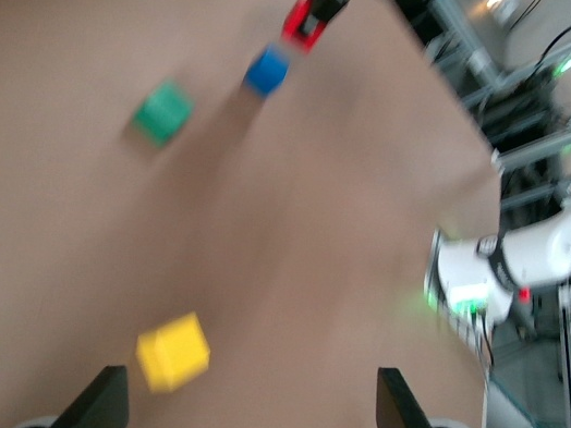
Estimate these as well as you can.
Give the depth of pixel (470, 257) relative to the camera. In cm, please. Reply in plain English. The camera is 90.2 centimeters from pixel (470, 257).
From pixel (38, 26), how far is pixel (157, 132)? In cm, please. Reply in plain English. Around 18.3 centimeters.
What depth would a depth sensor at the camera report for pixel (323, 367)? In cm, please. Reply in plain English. Somewhere near 62.5 centimeters.
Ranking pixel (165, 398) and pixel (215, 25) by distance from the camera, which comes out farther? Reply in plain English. Pixel (215, 25) lies farther out.
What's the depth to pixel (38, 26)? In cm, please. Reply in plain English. It's 49.9 centimeters away.
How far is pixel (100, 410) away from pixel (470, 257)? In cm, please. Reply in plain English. Estimated: 89.8 centimeters.
